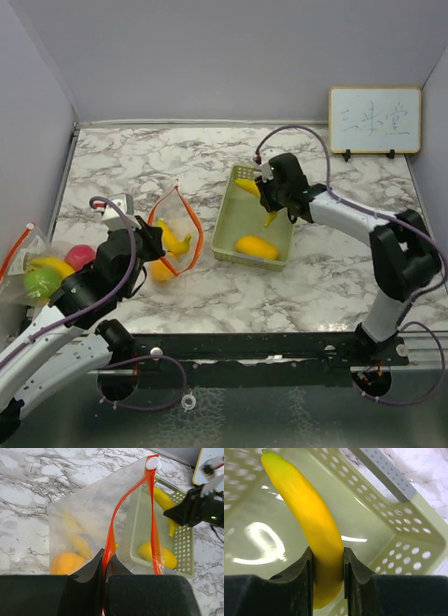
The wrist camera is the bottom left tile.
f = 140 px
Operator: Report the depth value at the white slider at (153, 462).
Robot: About 144 mm
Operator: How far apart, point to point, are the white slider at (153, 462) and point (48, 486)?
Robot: About 325 mm
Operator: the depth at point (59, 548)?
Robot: About 335 mm
